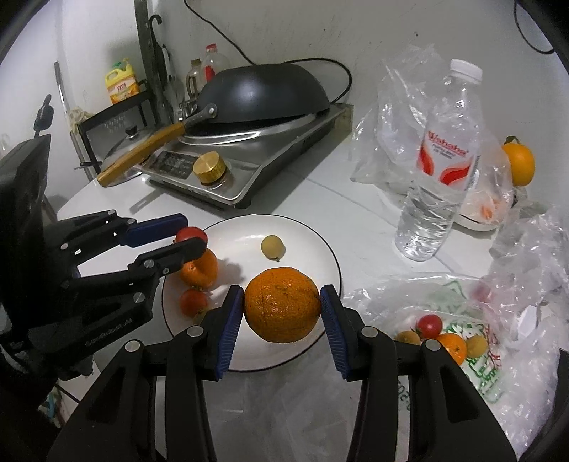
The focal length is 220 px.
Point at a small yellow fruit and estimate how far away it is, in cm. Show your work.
Pixel: (272, 247)
Edges: (264, 256), (281, 239)
Apparent span = sqrt((281 - 264)^2 + (256 - 239)^2) = 24 px
Actual span: about 2.5 cm
Depth = focal length * actual span / apparent span = 220 * 2.5 / 24 = 22.9 cm
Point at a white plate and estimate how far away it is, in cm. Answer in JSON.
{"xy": [313, 235], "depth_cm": 23.2}
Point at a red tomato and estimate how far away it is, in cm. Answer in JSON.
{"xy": [191, 235], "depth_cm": 16.1}
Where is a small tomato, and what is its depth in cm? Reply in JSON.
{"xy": [193, 301], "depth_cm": 18.7}
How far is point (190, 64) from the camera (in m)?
0.635
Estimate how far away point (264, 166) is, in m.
0.258
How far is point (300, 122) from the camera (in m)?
0.336
